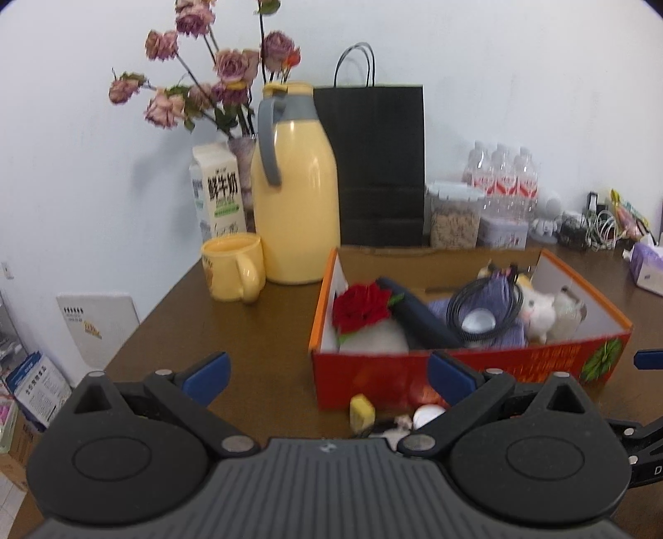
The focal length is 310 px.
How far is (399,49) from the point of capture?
535 millimetres

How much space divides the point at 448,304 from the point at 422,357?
14.5 cm

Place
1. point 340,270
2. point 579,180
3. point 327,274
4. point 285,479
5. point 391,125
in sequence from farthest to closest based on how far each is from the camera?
point 579,180, point 391,125, point 340,270, point 327,274, point 285,479

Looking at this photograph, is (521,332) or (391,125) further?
(391,125)

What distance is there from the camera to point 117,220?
720mm

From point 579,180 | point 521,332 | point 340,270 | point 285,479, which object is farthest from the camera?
point 579,180

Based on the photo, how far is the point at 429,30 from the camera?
507 millimetres

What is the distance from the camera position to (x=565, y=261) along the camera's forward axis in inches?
20.80

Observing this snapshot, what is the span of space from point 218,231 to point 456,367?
0.508 metres

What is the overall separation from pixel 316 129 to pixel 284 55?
0.138m

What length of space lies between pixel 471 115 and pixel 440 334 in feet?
1.934

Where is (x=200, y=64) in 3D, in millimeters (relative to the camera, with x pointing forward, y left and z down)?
(554, 302, -499)

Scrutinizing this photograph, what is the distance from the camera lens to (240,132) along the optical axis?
1.758ft

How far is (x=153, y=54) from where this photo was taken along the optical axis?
37.8 centimetres

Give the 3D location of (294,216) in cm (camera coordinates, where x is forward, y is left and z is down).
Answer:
(44.8, 5.2, -8.9)

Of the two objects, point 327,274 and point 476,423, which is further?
point 327,274

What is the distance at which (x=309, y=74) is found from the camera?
57.0cm

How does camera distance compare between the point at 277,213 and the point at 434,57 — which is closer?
the point at 277,213

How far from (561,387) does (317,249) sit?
42.2 cm

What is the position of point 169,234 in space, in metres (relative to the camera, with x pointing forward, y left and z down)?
(0.735, 0.421, -0.114)

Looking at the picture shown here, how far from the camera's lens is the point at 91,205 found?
0.699 meters

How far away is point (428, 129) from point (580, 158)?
0.470 meters

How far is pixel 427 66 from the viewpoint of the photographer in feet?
1.802
